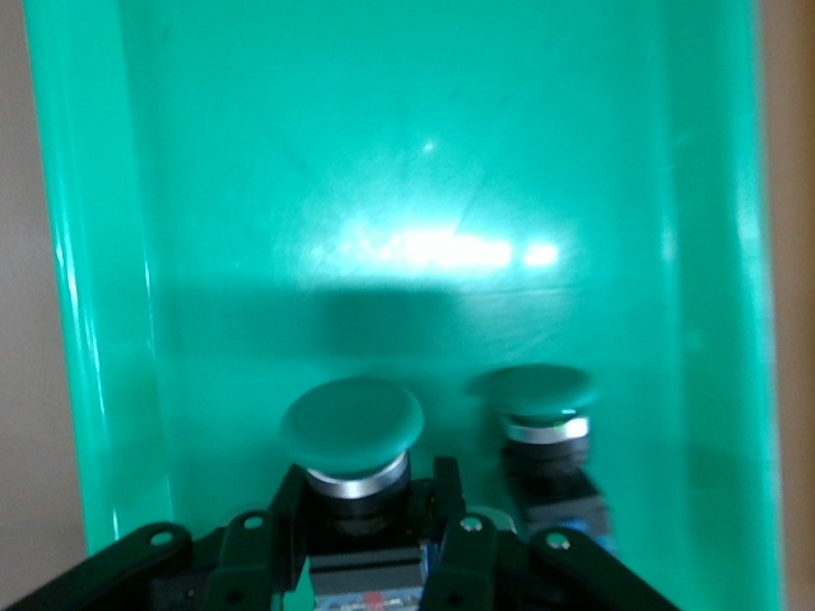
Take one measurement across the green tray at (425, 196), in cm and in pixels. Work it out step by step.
Real size ≈ 25.4 cm
Edge pixels: (61, 305), (768, 305)
Size in the image = 768 - 61 = 707 px
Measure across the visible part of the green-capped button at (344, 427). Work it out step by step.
Real size ≈ 4.0 cm
Edge pixels: (285, 448), (418, 403)
Size in the image = sqrt((418 - 285)^2 + (448 - 403)^2) = 140 px
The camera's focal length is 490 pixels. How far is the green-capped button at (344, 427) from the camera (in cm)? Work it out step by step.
Depth = focal length * real size / size in the image = 490 * 4.0 / 140 = 14.0 cm
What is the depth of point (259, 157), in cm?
19.5
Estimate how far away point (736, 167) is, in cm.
17.7
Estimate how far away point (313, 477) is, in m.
0.132
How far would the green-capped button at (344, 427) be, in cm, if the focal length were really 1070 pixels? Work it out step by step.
Depth = focal length * real size / size in the image = 1070 * 4.0 / 140 = 30.6 cm
